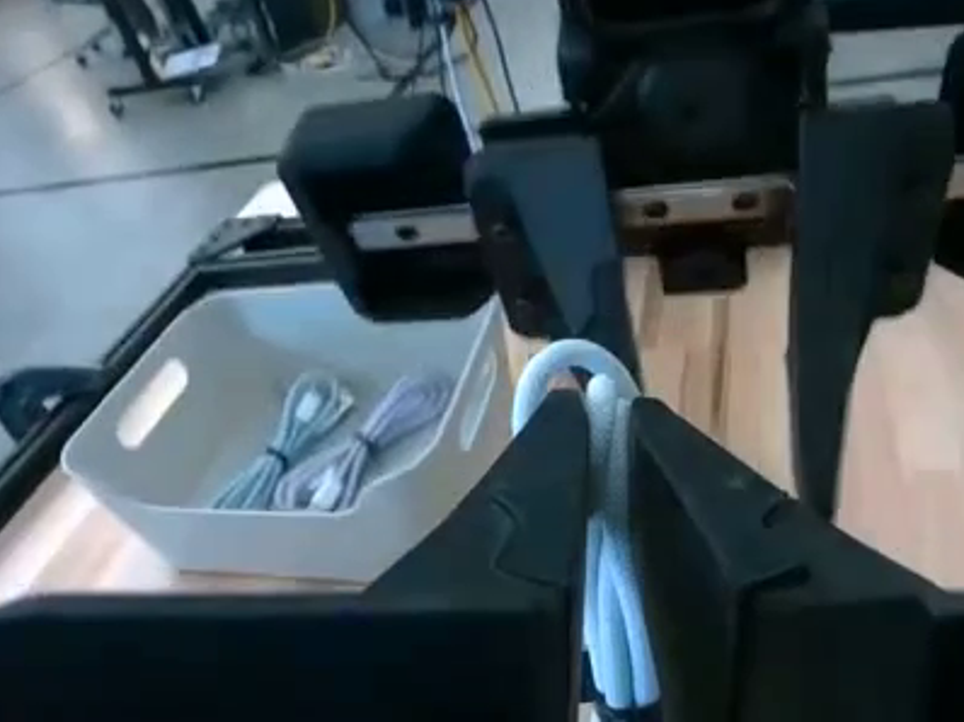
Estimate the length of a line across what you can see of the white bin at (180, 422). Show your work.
Actual span ≈ 15.6 cm
Edges: (277, 576), (298, 286)
Span in pixels = √((298 − 277)² + (576 − 286)²) = 291 px
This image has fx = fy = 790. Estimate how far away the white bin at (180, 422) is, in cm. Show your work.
Distance = focal length × actual span ÷ span in pixels = 790 × 15.6 ÷ 291 = 42.4 cm
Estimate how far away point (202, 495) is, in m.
0.433
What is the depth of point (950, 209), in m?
0.178
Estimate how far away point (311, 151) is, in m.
0.181
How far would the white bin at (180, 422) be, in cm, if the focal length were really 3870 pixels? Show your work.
Distance = focal length × actual span ÷ span in pixels = 3870 × 15.6 ÷ 291 = 207.5 cm
